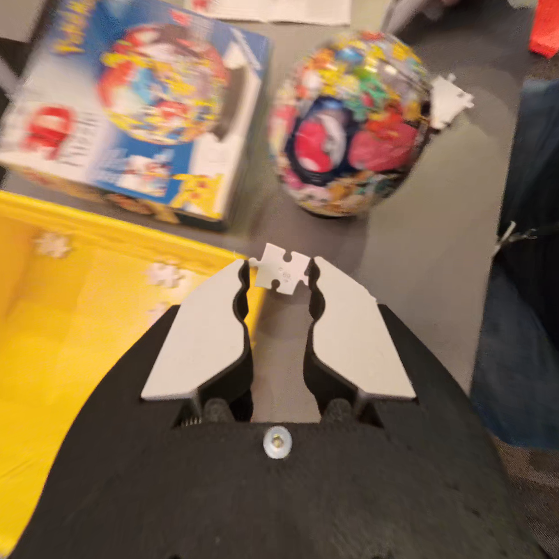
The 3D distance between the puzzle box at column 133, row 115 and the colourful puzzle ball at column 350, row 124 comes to 0.19m.
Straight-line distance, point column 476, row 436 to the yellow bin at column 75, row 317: 0.34m.
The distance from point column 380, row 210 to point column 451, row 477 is 0.26m.
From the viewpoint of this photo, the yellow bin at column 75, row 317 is 0.26m away.
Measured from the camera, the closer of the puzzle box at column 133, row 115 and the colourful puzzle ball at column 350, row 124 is the colourful puzzle ball.
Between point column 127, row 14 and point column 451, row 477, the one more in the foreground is point column 451, row 477.
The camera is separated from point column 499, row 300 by 0.29m.
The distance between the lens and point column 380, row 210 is 0.26m.
